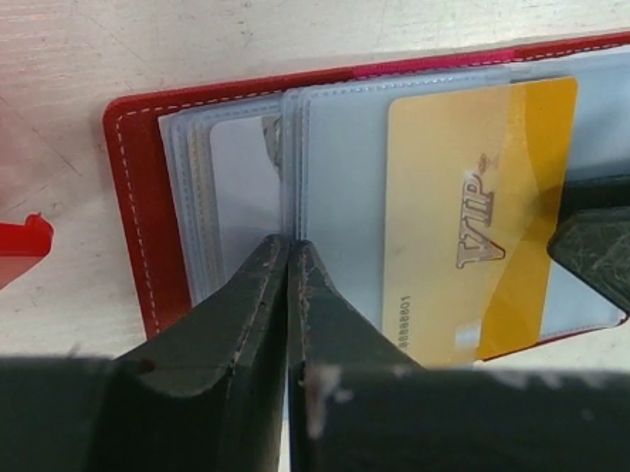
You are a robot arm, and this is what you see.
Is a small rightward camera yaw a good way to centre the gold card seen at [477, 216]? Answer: Yes
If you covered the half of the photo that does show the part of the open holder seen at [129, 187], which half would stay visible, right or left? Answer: Right
